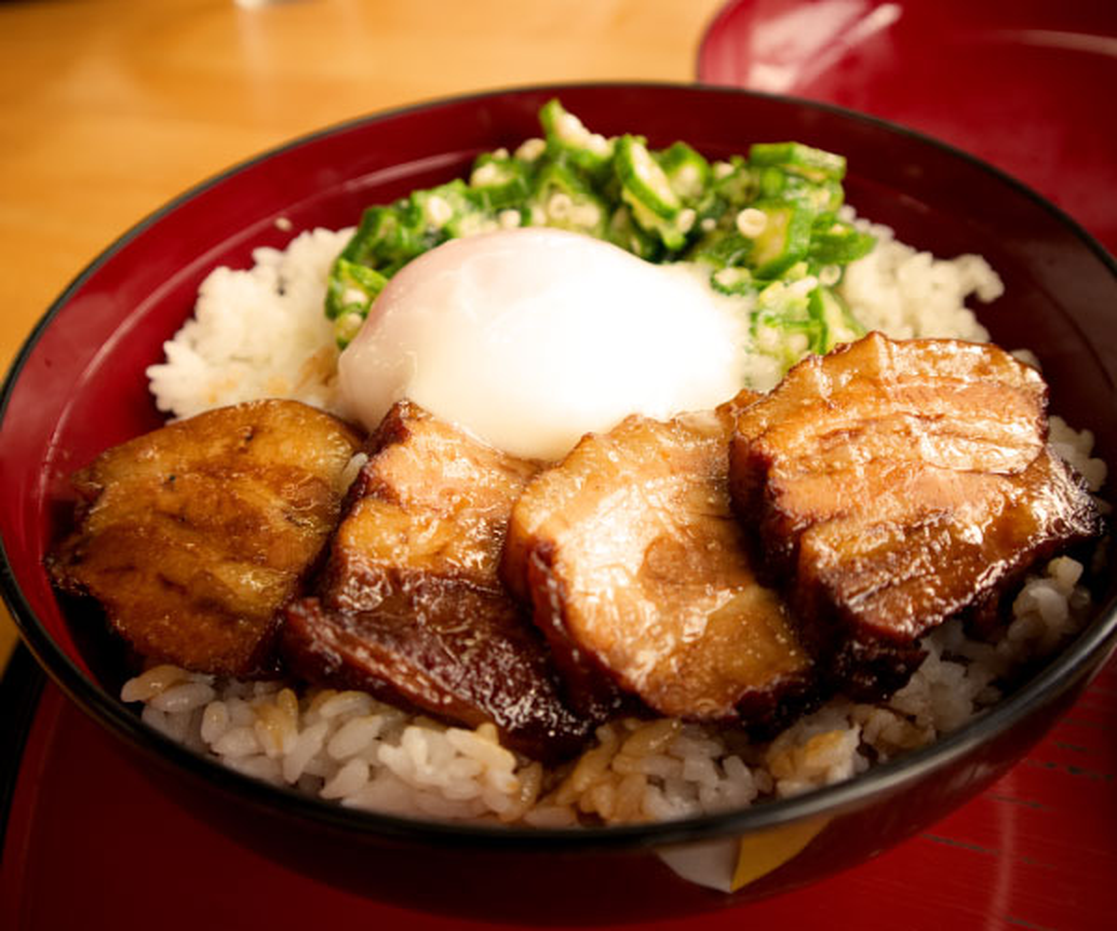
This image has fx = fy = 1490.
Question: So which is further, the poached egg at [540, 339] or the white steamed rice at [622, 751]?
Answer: The poached egg.

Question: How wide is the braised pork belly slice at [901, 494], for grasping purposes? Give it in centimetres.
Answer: Roughly 3.9 cm.

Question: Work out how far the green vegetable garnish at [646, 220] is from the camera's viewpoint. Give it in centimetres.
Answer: Roughly 24.5 cm.

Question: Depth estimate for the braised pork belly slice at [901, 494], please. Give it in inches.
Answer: Roughly 7.1 in.

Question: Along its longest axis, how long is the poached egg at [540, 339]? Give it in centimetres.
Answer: Roughly 5.7 cm.

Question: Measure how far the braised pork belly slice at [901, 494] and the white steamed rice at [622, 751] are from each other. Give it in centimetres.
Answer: Roughly 4.6 cm.

